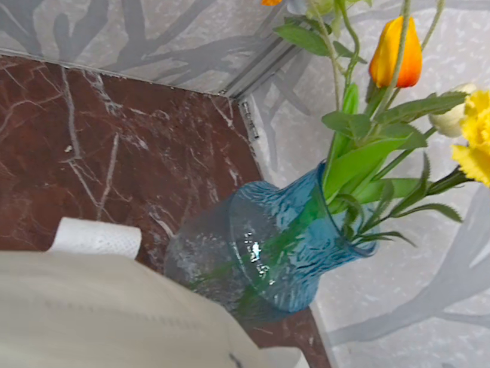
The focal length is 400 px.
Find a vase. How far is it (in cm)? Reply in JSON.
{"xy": [252, 252], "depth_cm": 35.3}
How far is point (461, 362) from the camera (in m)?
0.468
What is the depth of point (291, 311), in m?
0.364
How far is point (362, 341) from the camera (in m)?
0.545
